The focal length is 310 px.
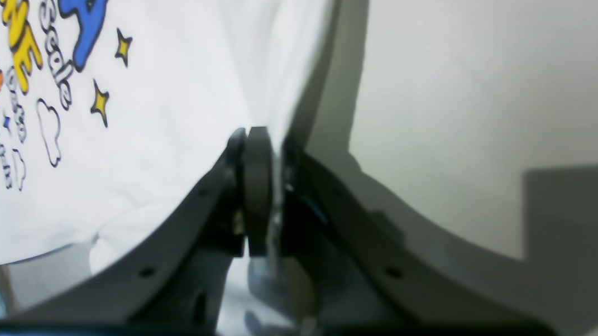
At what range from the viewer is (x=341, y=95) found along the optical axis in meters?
0.110

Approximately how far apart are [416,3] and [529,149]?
53mm

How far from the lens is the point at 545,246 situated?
8.7 centimetres

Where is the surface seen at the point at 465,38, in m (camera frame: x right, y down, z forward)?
(0.048, -0.037, 0.088)

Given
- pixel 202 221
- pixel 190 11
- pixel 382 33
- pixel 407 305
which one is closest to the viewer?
pixel 407 305

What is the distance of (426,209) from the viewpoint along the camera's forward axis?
10.1cm

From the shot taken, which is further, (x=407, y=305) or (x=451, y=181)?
(x=451, y=181)

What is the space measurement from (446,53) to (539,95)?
0.026m

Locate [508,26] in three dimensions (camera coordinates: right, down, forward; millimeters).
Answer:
(56, -38, 83)

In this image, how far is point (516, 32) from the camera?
82mm

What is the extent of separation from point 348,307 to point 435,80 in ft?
0.230

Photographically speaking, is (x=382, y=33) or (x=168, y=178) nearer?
(x=382, y=33)

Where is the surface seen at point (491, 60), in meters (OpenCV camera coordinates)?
(0.053, -0.030, 0.086)

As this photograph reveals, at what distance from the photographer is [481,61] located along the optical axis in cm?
8.7

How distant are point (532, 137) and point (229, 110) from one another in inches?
4.24

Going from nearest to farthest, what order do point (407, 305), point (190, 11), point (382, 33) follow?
point (407, 305)
point (382, 33)
point (190, 11)

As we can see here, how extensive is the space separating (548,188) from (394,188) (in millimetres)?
41

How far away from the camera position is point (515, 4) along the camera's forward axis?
0.082 m

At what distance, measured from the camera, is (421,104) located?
9.7 centimetres

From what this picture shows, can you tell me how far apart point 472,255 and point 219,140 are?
0.107 meters

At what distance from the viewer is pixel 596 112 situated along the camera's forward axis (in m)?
0.077

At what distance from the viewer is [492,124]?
8.8 centimetres
